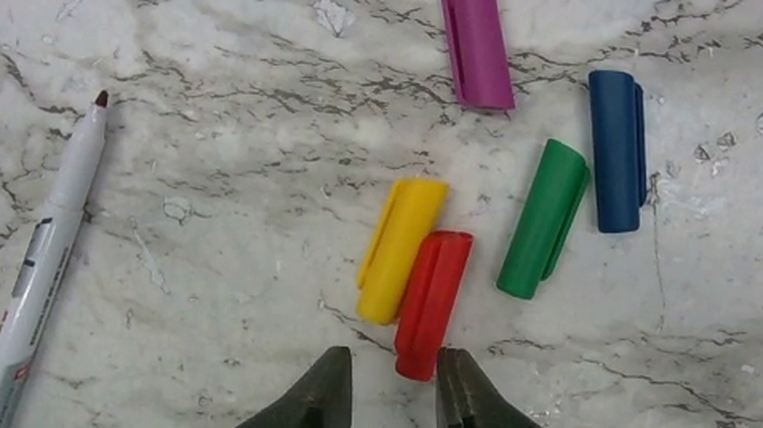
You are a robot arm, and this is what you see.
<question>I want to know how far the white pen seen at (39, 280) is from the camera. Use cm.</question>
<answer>17.2</answer>
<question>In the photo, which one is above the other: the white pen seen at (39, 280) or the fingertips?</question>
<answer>the white pen seen at (39, 280)</answer>
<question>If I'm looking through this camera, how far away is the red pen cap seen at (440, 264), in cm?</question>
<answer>16.7</answer>
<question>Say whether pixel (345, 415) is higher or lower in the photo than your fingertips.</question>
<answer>lower</answer>
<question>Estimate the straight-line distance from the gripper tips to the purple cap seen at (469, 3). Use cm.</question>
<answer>9.1</answer>
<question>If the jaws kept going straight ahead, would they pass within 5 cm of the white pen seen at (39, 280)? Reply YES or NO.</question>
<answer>NO</answer>
